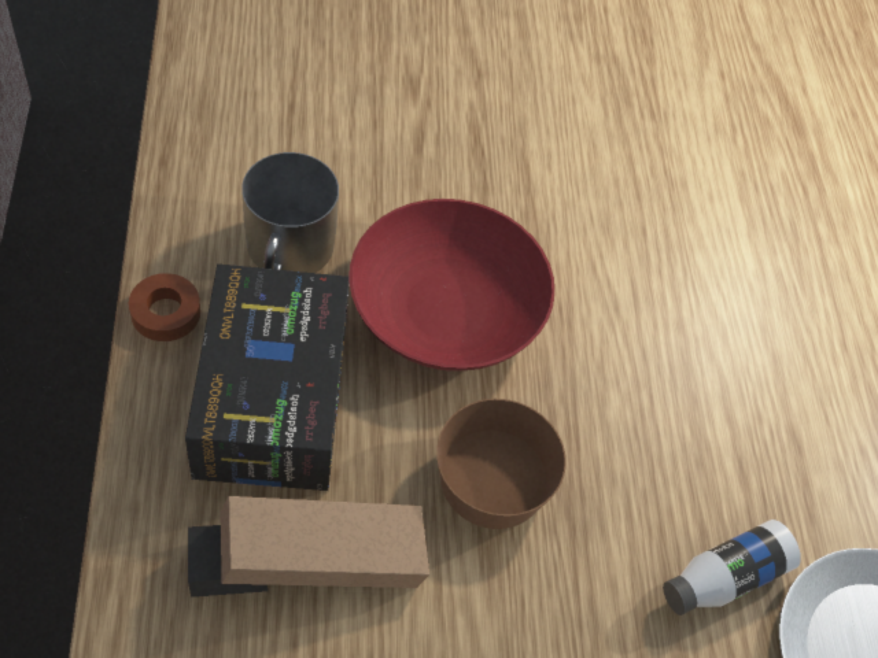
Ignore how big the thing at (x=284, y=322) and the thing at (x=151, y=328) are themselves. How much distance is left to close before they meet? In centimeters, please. approximately 1.9 cm
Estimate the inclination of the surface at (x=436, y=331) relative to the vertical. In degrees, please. approximately 90°
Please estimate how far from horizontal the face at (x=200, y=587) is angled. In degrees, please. approximately 89°
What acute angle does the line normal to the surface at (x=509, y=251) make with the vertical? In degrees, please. approximately 48°
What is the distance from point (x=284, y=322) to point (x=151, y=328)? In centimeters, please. approximately 13.9 cm
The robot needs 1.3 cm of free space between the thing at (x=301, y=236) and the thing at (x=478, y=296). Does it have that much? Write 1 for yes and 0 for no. 1
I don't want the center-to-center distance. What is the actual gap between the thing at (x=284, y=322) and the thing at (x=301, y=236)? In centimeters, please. approximately 1.4 cm
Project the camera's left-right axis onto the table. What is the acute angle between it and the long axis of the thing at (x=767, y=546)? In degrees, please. approximately 27°
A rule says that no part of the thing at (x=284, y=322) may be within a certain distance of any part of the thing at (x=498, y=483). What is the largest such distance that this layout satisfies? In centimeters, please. approximately 8.9 cm
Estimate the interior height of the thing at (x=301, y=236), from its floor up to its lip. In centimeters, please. approximately 8.3 cm
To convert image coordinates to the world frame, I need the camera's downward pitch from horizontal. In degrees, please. approximately 56°
